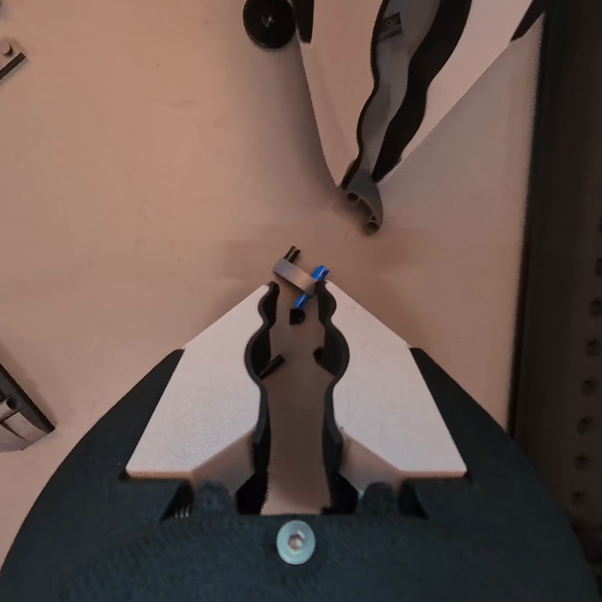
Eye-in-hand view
1. Please tell me the depth of point 185,251 as seen from the camera. Measure in mm.
159
2. Has point 296,166 got more than 80 mm of space between it and the camera?
Yes
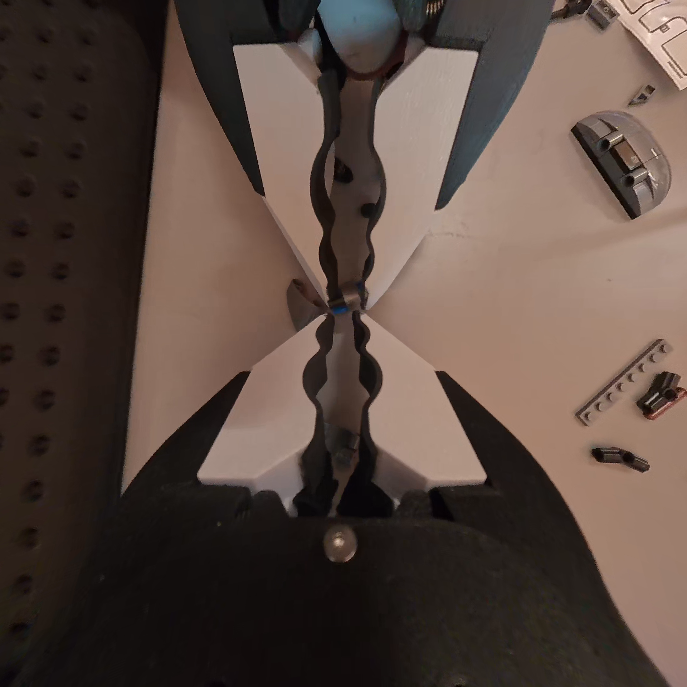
3. Please tell me the depth of point 20,396 as seen from the camera. Measure in mm.
143
4. Has point 74,341 got more than 60 mm of space between it and the camera?
Yes
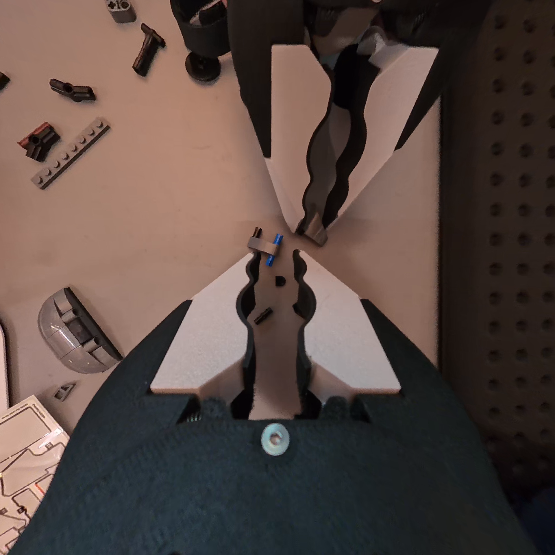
5. Please tell me the depth of point 76,534 as seen from the camera. Measure in mm.
38
6. Has point 63,278 got more than 260 mm of space between it and the camera?
No
